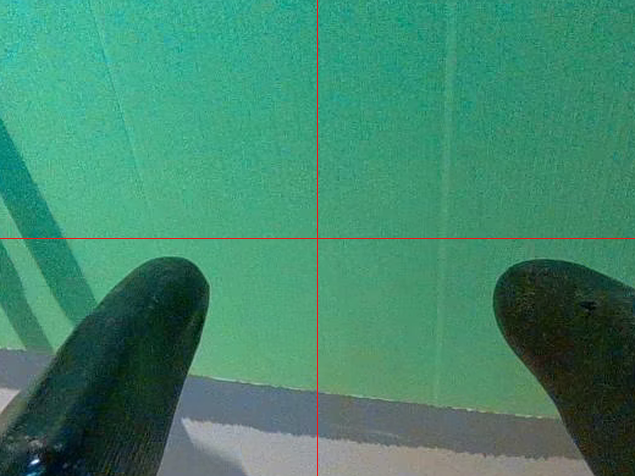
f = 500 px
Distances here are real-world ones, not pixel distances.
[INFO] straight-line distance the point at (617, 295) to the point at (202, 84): 0.150 meters
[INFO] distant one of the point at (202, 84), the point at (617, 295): The point at (202, 84)
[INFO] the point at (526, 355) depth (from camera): 0.091 meters
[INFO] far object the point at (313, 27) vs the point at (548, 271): The point at (313, 27)
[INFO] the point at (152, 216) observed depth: 0.215 meters
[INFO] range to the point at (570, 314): 0.079 meters
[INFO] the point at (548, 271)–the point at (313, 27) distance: 0.112 meters
